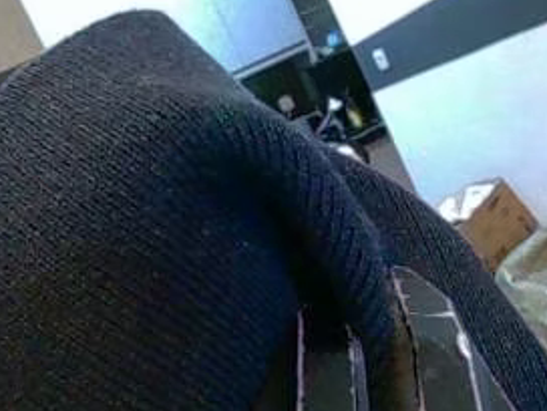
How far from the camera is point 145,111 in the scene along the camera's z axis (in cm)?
9.8

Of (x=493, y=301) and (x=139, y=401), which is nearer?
(x=139, y=401)

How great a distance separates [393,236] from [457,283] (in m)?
0.012

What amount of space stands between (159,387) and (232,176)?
0.082 feet

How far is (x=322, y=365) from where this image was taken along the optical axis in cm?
8.7

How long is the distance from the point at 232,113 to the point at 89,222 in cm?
2.1

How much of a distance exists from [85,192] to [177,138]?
0.040ft

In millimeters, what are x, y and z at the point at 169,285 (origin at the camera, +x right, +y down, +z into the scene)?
(-11, 9, 91)

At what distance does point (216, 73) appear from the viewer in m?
0.118

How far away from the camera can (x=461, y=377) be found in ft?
0.272

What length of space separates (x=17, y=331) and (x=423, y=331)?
45mm

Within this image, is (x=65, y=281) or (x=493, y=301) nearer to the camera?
(x=65, y=281)

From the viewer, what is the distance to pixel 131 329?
0.296 feet

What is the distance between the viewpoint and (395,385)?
8.4 centimetres

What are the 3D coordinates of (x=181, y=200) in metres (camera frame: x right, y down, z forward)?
(-0.010, 0.000, 0.093)

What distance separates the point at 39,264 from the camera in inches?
3.62

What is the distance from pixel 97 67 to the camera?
109 millimetres

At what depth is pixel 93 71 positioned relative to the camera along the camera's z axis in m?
0.108

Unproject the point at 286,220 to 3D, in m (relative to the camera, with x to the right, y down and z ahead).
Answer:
(0.002, 0.002, 0.095)

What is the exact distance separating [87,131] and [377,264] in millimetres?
37
